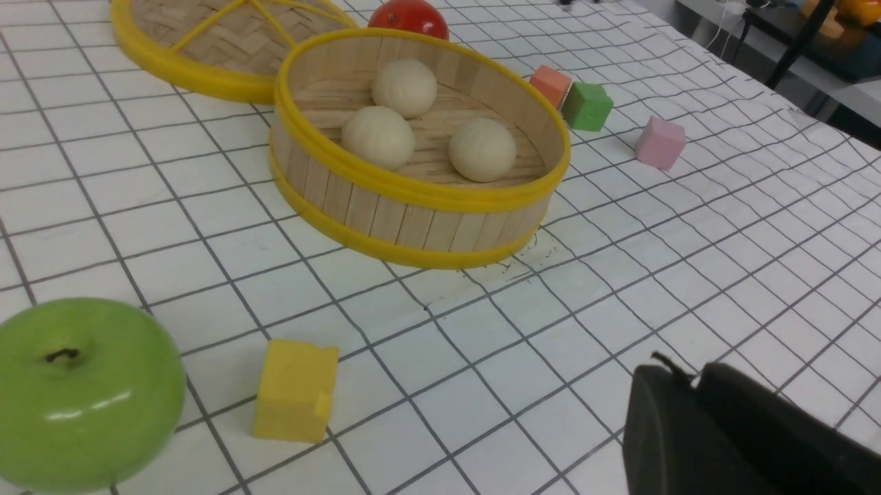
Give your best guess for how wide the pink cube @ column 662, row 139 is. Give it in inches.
1.6 inches
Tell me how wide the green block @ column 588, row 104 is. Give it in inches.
1.8 inches
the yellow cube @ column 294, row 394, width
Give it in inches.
1.3 inches
